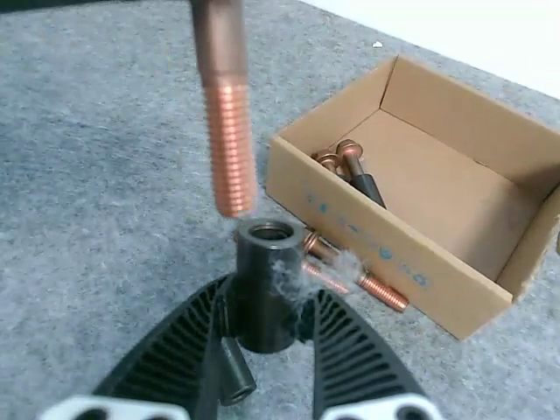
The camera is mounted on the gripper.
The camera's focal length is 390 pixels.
So how far away from us is pixel (x=411, y=131) in this picture?
Seen from the camera, pixel (x=411, y=131) lies at a depth of 12.9 inches.

Find the real distance, not the image one, between pixel (x=411, y=131) and pixel (x=430, y=242).
The direct distance between pixel (x=411, y=131) and pixel (x=430, y=242) works out to 6.2 inches.

depth of pixel (x=373, y=116)
From the viewpoint of this photo, pixel (x=373, y=116) is 13.2 inches away.

